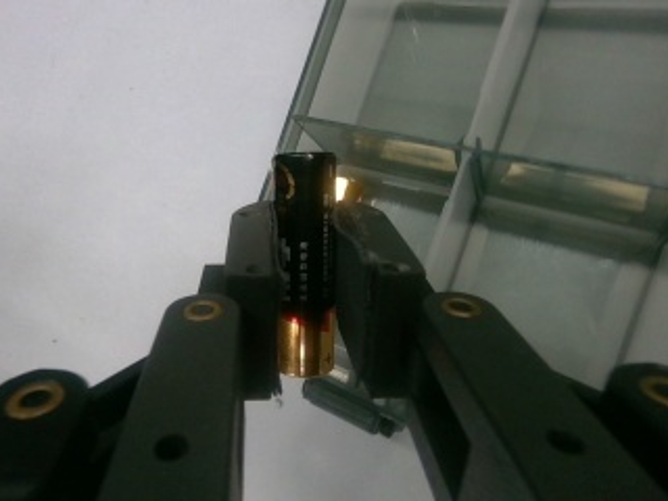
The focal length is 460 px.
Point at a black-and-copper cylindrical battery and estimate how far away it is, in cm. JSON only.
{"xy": [303, 170], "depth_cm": 8.9}
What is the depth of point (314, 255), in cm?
9.3
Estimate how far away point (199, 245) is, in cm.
18.7
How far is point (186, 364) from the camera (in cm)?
6.2
